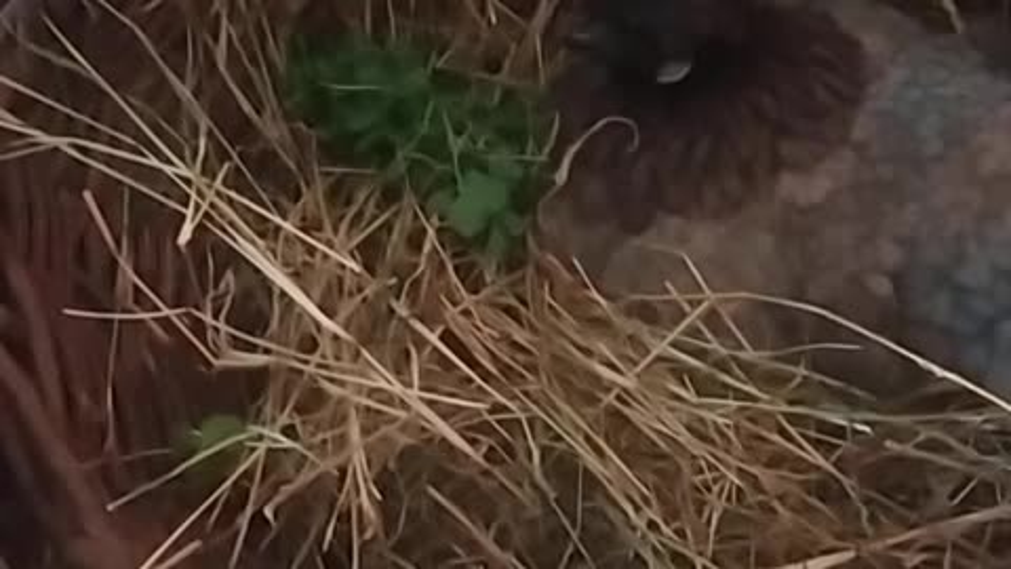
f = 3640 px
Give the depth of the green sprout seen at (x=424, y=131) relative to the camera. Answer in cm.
164.2 cm
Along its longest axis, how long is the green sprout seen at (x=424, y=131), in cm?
13.0 cm
